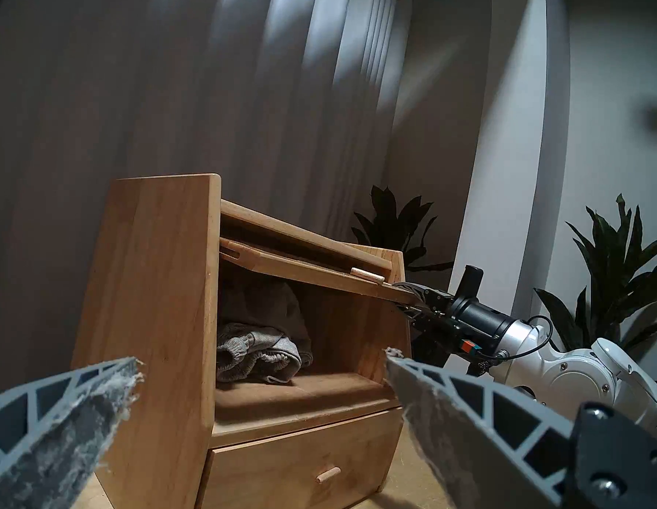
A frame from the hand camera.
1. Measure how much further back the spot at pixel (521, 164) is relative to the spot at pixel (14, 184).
424 mm.
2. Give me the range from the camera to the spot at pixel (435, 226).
1912 mm.
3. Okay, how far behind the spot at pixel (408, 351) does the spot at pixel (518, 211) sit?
566 mm.
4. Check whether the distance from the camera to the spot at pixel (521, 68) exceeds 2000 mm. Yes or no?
No.
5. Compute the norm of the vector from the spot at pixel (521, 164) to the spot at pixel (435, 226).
758 mm.
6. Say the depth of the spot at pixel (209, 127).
1205 mm.
